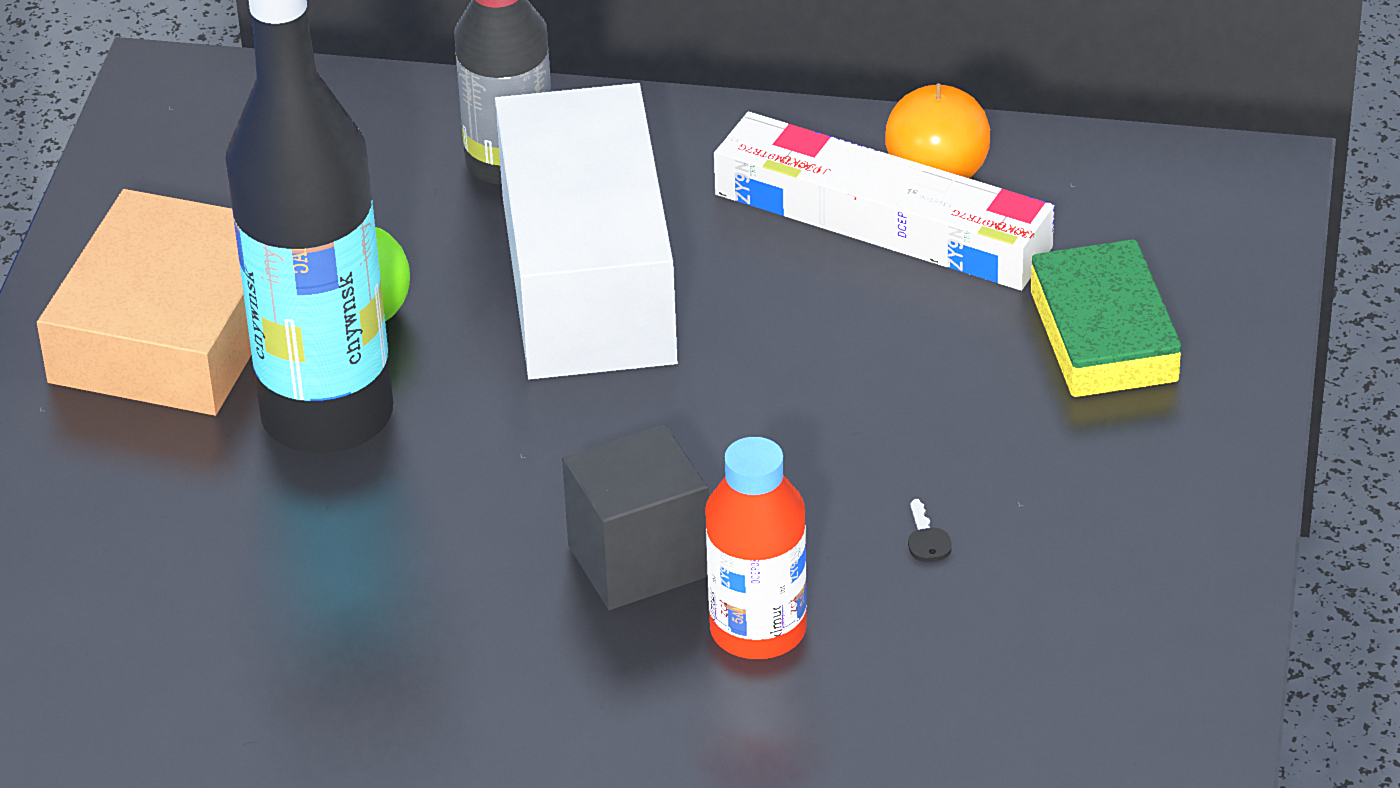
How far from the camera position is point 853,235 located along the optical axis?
2434 mm

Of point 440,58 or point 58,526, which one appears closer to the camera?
point 58,526

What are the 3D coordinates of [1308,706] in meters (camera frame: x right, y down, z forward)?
(0.439, 0.226, 2.965)

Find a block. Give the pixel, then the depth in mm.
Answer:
(636, 516), 2173 mm

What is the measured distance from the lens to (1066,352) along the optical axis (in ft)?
7.622

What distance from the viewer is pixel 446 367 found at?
2.360 m

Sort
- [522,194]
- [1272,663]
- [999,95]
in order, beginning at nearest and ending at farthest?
[1272,663] → [522,194] → [999,95]

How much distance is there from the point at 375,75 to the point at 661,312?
33.6cm

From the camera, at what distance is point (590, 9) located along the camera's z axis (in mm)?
2875

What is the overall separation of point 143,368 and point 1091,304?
1.771 feet

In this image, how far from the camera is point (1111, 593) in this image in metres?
2.209

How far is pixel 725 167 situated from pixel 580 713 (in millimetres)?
430

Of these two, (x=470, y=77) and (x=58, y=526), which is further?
(x=470, y=77)

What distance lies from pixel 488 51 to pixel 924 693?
1.657ft

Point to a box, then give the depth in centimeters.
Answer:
(883, 199), 240.9 centimeters

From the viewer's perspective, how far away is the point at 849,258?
242.2 cm

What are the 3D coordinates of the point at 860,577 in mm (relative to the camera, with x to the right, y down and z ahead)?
(87, 99, 2224)

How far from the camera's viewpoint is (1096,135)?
8.207 feet

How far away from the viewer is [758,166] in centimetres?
243.6
